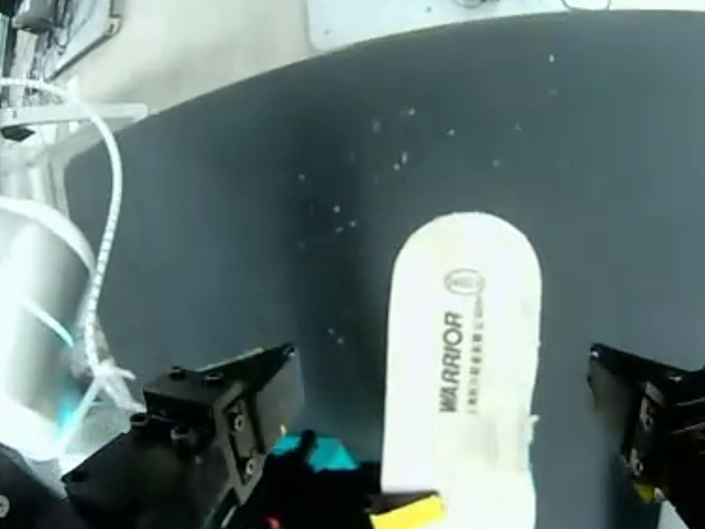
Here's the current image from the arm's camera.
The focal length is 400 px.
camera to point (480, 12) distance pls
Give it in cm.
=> 77.0 centimetres
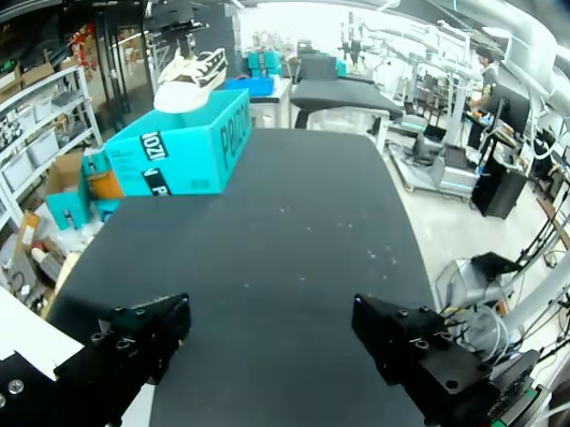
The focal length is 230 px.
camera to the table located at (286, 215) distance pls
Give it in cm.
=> 43.1 centimetres
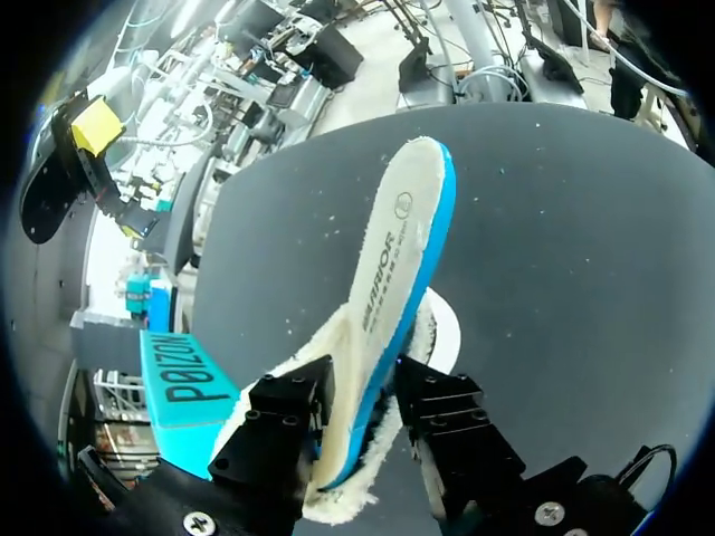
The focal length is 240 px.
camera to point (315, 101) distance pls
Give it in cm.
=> 152.9 centimetres
